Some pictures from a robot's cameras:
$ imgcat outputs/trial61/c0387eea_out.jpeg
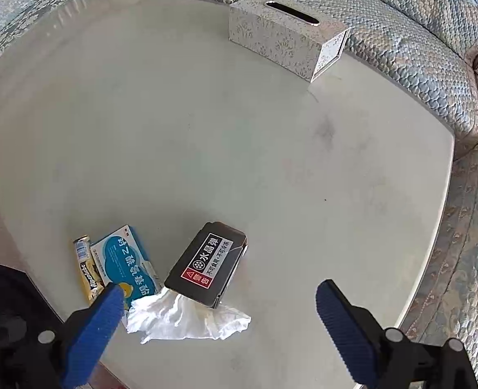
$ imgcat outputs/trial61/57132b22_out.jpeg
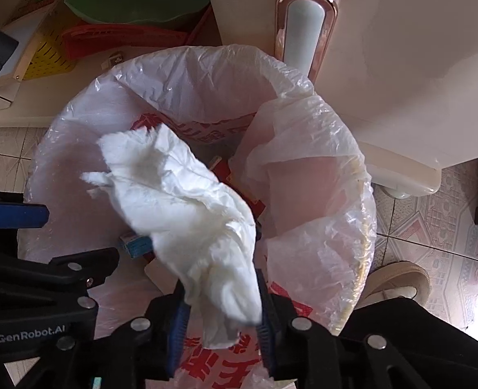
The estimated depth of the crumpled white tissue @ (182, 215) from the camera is 95 millimeters.
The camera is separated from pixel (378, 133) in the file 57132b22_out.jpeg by 223 millimeters.
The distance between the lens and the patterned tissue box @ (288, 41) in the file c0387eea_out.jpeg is 353 millimeters.
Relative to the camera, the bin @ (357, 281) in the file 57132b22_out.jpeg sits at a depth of 124 millimeters.
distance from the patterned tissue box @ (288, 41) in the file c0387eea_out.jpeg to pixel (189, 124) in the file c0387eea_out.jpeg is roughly 214 millimeters
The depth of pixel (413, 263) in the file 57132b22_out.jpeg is 326 millimeters.
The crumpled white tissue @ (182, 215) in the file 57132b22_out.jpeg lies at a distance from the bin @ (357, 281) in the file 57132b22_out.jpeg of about 102 millimeters.
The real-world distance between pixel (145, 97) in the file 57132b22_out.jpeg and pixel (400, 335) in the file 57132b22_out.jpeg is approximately 317 millimeters.
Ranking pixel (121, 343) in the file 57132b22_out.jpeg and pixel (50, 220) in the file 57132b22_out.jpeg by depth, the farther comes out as pixel (50, 220) in the file 57132b22_out.jpeg.
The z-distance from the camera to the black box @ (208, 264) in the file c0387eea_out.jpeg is 233 millimeters.
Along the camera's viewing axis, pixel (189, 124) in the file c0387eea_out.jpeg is 355 millimeters out.
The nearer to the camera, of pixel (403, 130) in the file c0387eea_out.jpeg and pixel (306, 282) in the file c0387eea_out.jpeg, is pixel (306, 282) in the file c0387eea_out.jpeg.
